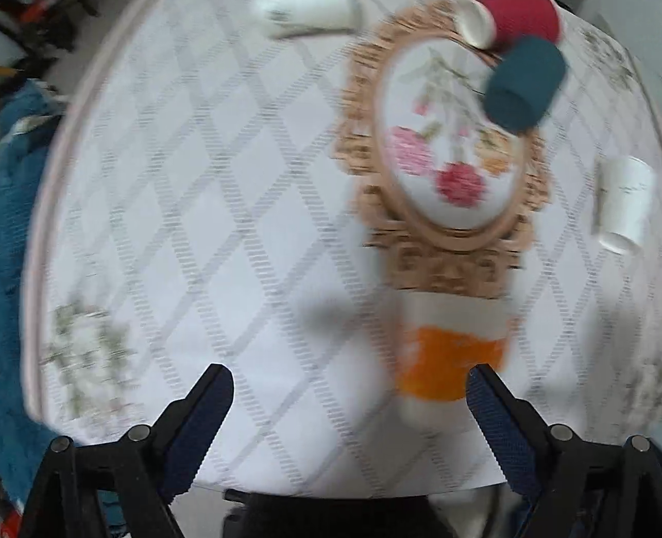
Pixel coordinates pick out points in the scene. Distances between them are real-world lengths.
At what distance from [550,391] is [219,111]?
1.417ft

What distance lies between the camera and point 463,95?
0.902 ft

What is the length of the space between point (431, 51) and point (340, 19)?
109 millimetres

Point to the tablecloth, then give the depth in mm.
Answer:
(222,196), 261 mm

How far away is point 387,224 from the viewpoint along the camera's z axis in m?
0.260

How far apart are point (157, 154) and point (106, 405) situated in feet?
0.843

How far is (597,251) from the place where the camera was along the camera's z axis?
0.849ft

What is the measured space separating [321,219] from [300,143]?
74 mm

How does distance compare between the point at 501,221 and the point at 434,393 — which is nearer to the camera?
the point at 434,393

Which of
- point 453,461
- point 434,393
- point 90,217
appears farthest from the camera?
point 90,217

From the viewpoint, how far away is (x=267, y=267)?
0.255 meters

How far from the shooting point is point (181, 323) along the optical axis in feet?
0.818

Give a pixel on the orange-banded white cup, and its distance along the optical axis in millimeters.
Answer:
[452,348], 177 millimeters

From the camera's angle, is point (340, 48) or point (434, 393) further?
point (340, 48)

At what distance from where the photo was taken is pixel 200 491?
2.898ft

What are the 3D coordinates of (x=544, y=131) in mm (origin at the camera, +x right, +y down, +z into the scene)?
(238, -158, 272)

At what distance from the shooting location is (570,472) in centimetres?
4.3

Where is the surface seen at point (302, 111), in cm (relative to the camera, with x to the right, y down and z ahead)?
(-2.9, -14.8, 27.0)

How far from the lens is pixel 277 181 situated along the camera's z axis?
0.263m
